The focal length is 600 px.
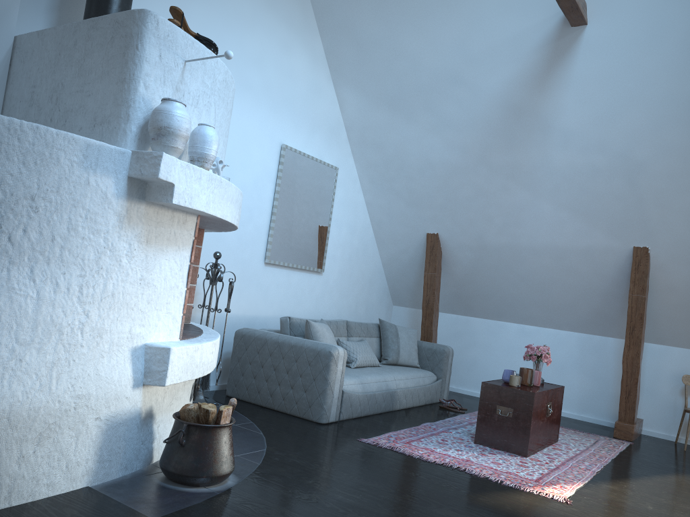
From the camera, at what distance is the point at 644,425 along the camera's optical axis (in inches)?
246

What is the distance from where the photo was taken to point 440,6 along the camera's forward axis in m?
5.44

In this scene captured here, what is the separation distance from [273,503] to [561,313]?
187 inches

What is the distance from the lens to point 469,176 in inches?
248

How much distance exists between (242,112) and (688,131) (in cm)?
382

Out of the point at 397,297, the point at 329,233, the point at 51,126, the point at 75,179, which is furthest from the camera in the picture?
the point at 397,297

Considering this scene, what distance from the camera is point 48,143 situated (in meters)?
2.61

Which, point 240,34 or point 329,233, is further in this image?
point 329,233

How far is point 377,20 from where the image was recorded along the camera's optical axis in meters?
5.84

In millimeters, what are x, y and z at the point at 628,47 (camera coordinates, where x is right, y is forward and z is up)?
(2296, 4842, 1712)

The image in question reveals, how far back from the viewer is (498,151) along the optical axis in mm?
5959

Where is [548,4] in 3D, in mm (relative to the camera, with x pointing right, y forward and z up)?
(1694, 4965, 2114)

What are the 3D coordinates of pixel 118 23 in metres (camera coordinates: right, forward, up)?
(-1.14, 3.03, 1.19)

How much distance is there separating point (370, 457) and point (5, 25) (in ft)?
11.4

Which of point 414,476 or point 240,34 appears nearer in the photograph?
point 414,476

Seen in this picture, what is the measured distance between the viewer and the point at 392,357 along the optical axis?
6300mm

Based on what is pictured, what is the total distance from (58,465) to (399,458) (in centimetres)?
216

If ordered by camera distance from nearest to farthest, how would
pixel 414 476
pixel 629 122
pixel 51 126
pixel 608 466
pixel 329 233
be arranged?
1. pixel 51 126
2. pixel 414 476
3. pixel 608 466
4. pixel 629 122
5. pixel 329 233

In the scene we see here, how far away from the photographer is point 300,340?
16.2 feet

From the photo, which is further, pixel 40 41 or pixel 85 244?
pixel 40 41

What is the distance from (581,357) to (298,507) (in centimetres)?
476

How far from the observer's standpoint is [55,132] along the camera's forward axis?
2.63 metres

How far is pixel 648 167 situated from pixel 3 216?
501cm
